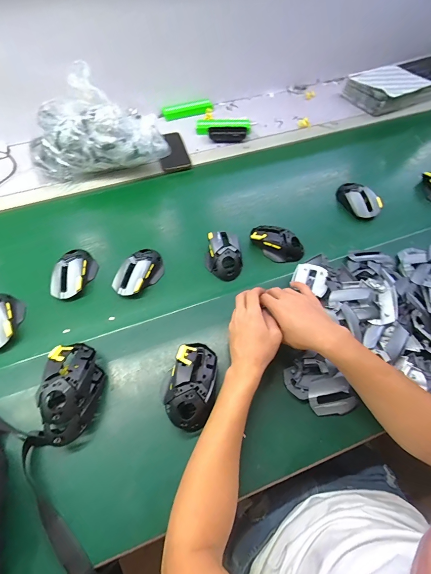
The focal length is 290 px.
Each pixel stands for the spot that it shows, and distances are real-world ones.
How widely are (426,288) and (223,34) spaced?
1.549m

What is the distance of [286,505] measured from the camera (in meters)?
0.468

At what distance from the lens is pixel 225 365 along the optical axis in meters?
0.480

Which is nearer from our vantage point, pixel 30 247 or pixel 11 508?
pixel 11 508

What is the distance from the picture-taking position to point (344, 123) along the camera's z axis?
3.024ft

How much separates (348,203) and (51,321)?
26.37 inches

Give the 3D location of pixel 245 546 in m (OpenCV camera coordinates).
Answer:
(0.047, 0.418, 0.468)

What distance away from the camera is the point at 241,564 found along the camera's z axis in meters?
0.451

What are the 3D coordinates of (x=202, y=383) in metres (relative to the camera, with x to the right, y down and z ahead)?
(-0.019, 0.139, 0.417)

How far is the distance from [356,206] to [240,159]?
1.024ft

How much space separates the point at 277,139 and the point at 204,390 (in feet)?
2.425

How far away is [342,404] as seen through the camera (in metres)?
0.442

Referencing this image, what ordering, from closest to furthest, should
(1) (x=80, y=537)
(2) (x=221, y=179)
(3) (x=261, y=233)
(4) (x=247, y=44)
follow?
(1) (x=80, y=537) → (3) (x=261, y=233) → (2) (x=221, y=179) → (4) (x=247, y=44)

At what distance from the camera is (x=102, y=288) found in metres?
0.559

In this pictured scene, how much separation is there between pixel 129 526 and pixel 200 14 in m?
1.875

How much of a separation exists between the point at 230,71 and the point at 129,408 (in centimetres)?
166.0

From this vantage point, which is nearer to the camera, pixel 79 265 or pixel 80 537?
pixel 80 537

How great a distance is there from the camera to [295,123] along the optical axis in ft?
2.742

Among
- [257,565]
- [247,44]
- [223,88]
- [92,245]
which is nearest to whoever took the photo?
[257,565]

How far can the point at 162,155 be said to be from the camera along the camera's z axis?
715 mm

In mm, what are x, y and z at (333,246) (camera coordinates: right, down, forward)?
(261, -89, 645)

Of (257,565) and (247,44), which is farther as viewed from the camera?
(247,44)

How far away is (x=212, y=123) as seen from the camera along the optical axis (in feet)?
2.677
